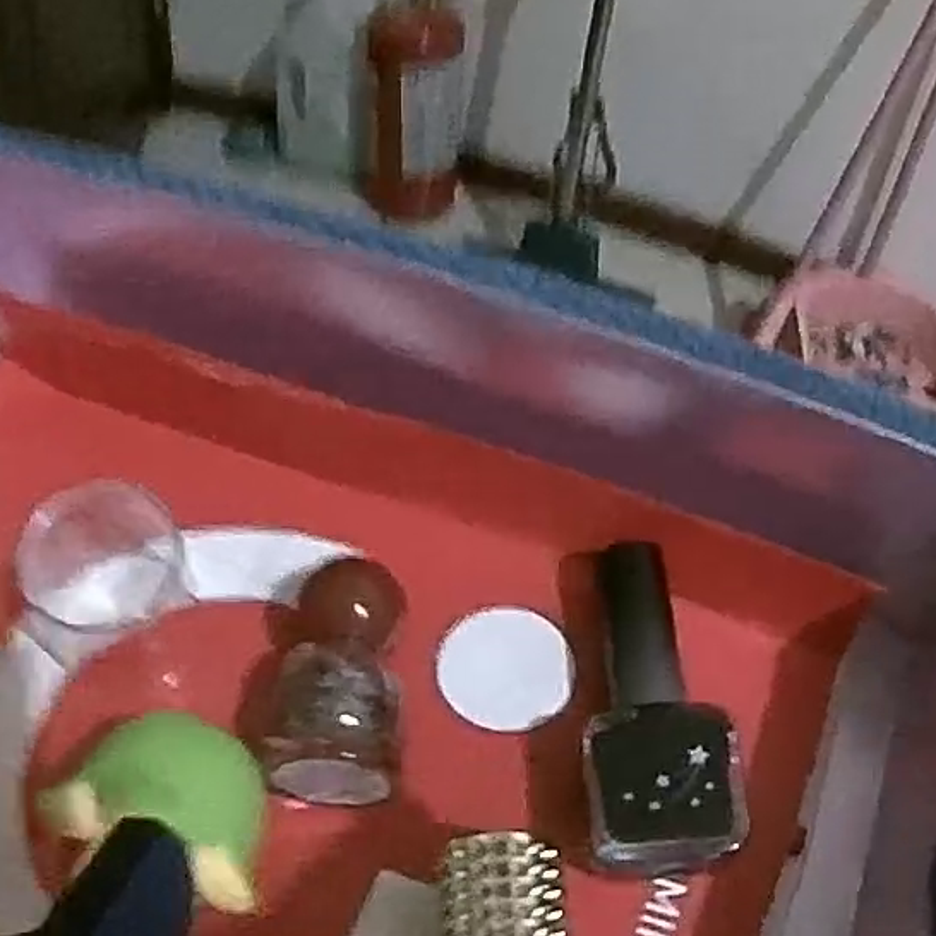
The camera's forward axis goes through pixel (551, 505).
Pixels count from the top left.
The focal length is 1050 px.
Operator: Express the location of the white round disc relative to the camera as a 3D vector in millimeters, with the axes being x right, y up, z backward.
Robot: -12, -31, -250
